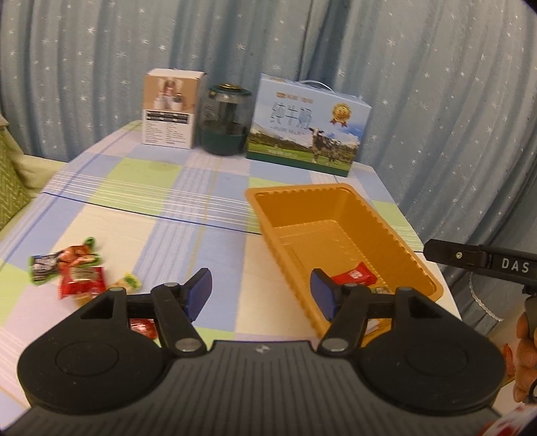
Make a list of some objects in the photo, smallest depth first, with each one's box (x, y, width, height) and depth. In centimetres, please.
red snack packet: [58, 267, 49, 32], 22.5 cm
yellow snack packet: [108, 273, 33, 21], 27.2 cm
red snack packet: [331, 262, 46, 24], 33.0 cm
orange plastic bin: [246, 183, 197, 154], 44.7 cm
brown white cardboard box: [142, 68, 64, 81], 52.6 cm
dark green glass kettle: [200, 84, 52, 72], 54.8 cm
milk carton box: [246, 74, 125, 102], 56.2 cm

